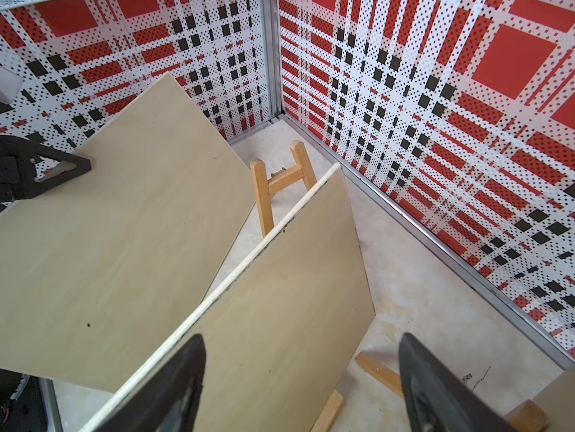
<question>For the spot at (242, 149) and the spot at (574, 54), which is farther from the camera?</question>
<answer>the spot at (242, 149)</answer>
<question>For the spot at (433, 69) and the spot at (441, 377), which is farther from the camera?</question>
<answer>the spot at (433, 69)</answer>
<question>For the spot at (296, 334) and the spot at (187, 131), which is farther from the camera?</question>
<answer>the spot at (187, 131)</answer>
